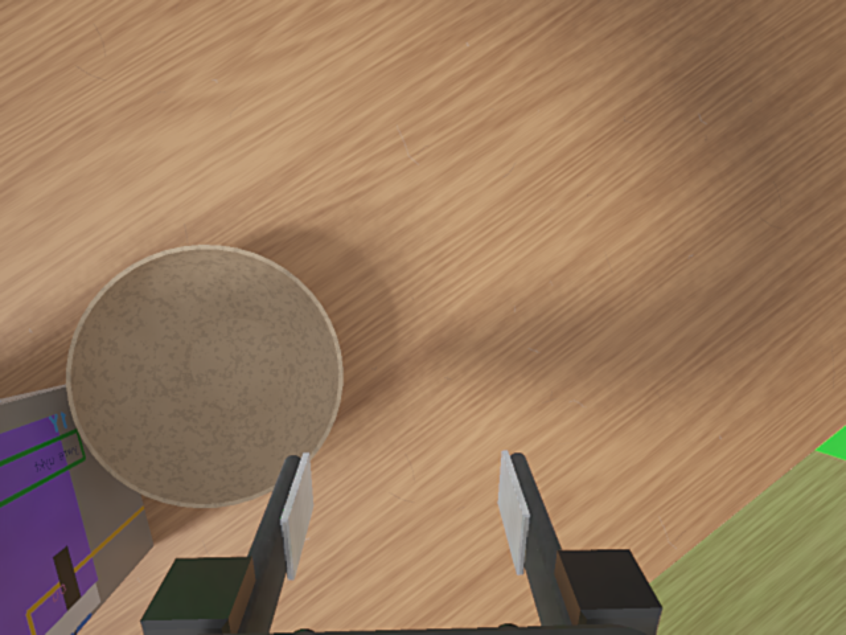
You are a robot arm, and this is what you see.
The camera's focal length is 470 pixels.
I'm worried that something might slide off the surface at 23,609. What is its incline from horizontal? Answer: Around 90°.
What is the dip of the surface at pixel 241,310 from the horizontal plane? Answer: Around 37°.
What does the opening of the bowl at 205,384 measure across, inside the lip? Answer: Around 0.101 meters.
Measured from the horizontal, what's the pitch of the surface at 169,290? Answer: Around 53°.
